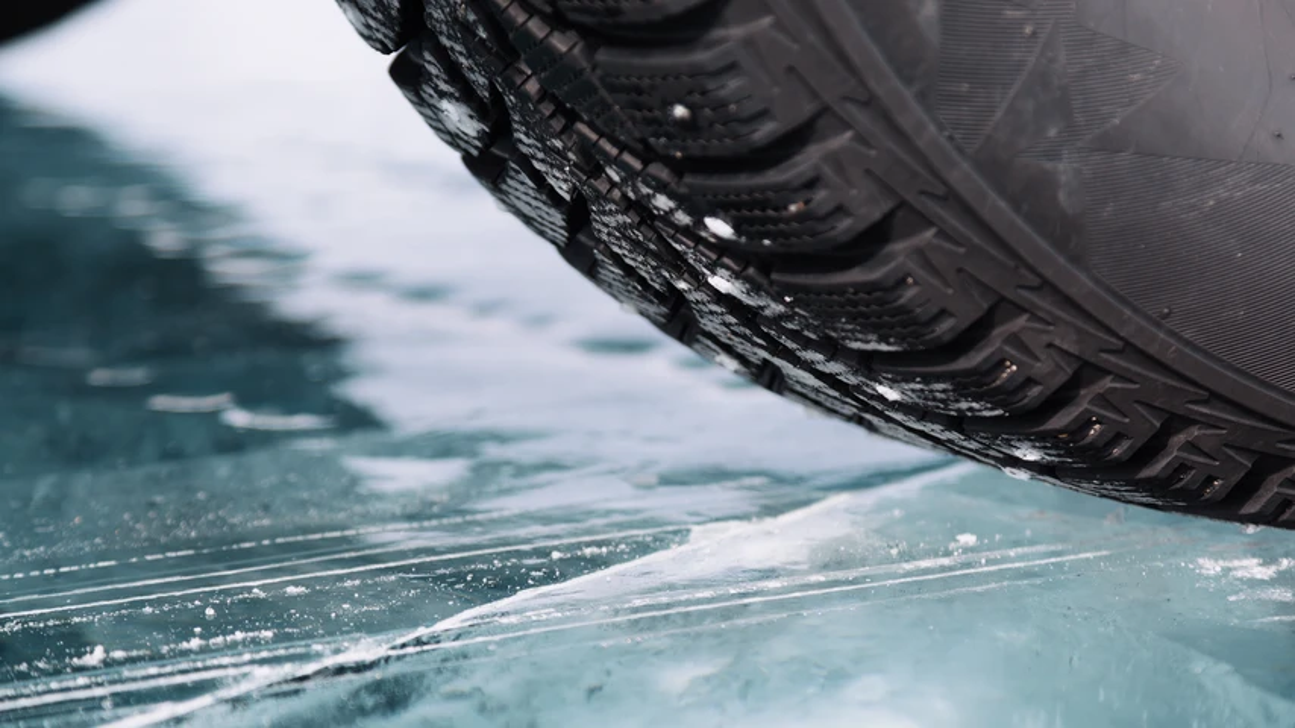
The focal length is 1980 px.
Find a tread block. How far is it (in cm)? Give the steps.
Location: (443, 96)
Edges: (405, 47), (484, 150)
Size in the image = √((484 − 405)² + (150 − 47)²) = 130 px
Actual size ≈ 3.2 cm
Distance = focal length × actual size / size in the image = 1980 × 3.2 / 130 = 48.7 cm
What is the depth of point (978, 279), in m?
0.41
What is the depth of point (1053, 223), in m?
0.41
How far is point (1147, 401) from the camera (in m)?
0.44
